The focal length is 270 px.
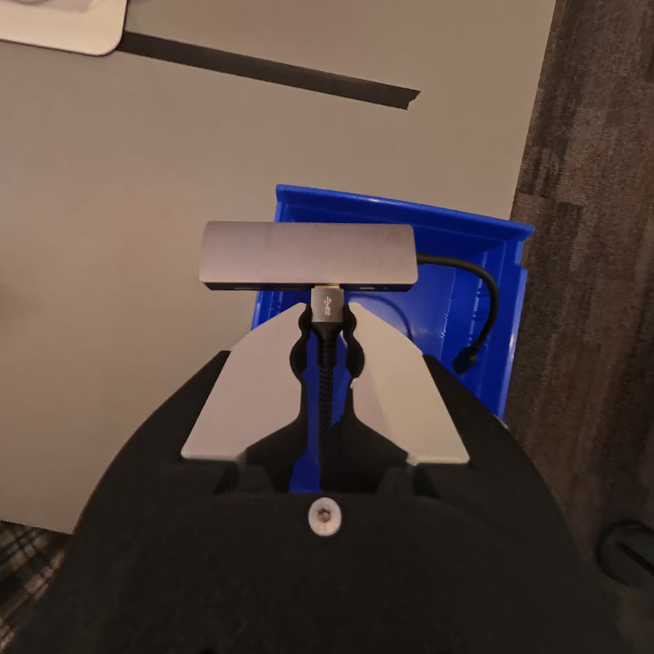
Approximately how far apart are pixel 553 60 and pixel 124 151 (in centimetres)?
152.7

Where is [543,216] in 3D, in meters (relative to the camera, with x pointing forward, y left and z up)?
(1.048, -0.828, 0.423)

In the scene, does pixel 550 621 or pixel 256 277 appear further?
pixel 256 277

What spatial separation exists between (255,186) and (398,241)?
0.262 meters

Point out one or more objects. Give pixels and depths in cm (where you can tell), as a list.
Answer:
- flat grey hub (307, 253): 12.5 cm
- blue bin (460, 226): 23.7 cm
- black braided USB cable (326, 389)

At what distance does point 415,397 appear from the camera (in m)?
0.078

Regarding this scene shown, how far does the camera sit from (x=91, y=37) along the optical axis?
0.317 meters

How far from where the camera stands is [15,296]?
12.93 inches

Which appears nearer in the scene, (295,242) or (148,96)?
(295,242)

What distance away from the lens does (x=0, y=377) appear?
33.1cm

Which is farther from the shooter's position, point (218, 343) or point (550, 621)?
point (218, 343)

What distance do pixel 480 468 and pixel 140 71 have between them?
491mm

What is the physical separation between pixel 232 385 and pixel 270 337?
2.6 centimetres

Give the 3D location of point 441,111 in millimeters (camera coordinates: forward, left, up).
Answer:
(321, -134, 252)

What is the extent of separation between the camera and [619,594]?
1.065 m

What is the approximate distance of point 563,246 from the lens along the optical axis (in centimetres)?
104.9

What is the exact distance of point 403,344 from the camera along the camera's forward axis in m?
0.100

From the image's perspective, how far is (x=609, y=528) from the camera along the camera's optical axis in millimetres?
1064
